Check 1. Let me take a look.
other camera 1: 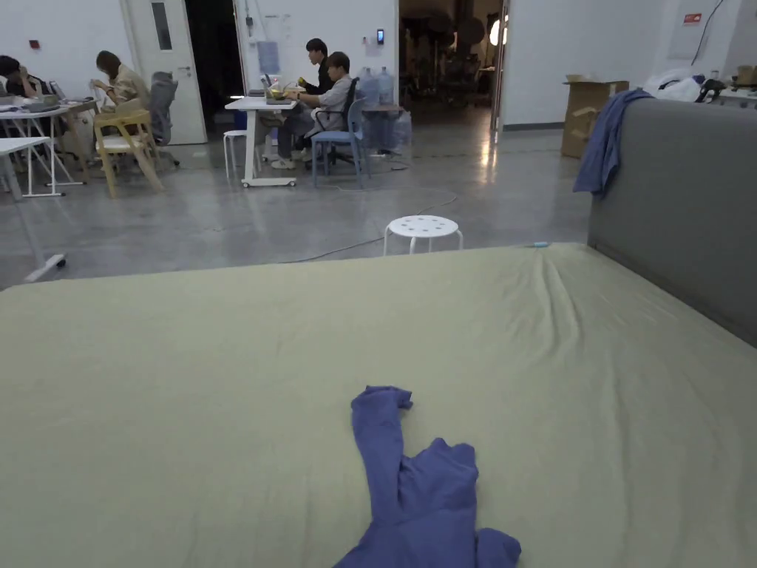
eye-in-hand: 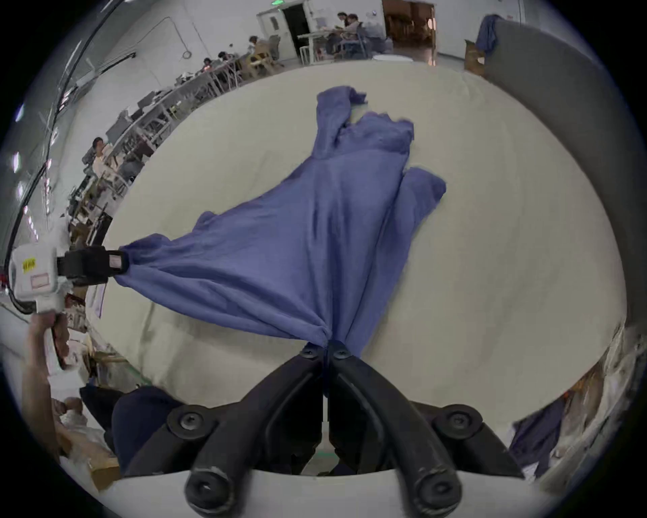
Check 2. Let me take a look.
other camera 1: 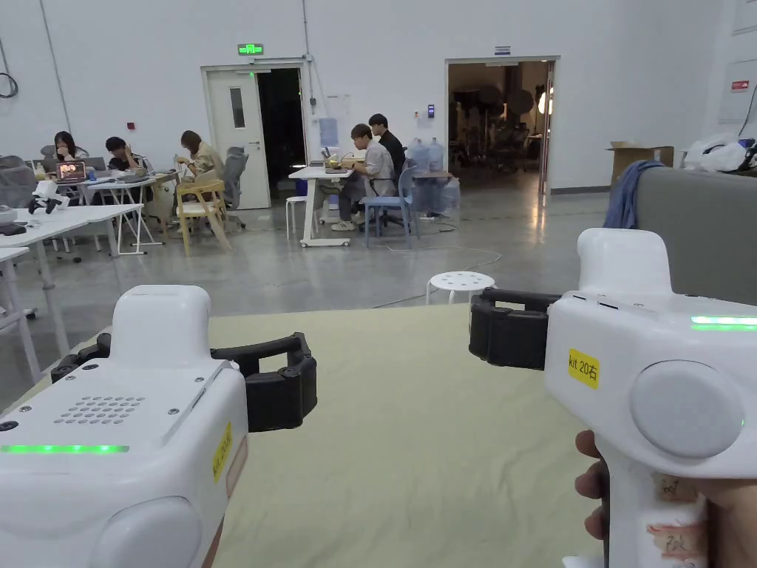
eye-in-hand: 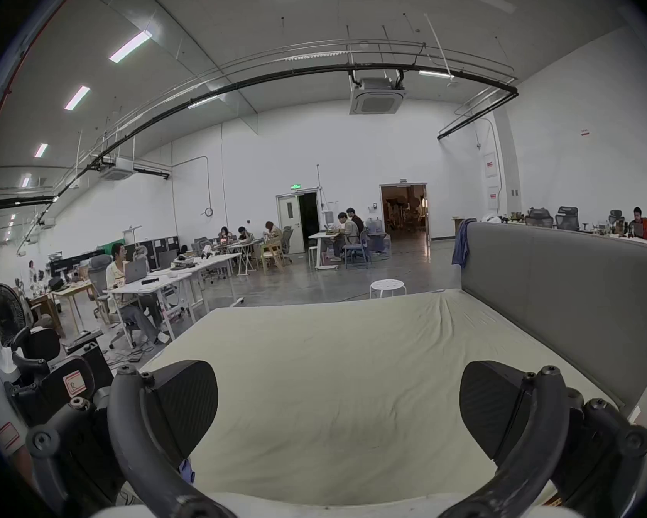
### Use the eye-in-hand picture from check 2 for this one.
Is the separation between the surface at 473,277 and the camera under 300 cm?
Yes

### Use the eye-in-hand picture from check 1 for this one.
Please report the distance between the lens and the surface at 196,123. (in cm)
Its depth is about 68.1 cm.

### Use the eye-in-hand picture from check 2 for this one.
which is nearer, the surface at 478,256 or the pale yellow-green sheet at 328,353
The pale yellow-green sheet at 328,353 sits closer.

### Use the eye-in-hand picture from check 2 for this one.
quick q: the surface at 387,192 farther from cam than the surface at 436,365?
Yes

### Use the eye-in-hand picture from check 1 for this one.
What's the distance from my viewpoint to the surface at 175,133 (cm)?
About 74.7 cm from the camera.

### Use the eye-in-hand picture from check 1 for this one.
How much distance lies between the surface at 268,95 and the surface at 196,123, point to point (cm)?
43.9 cm

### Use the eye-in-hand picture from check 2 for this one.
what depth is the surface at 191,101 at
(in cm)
I'd estimate 294.4 cm.

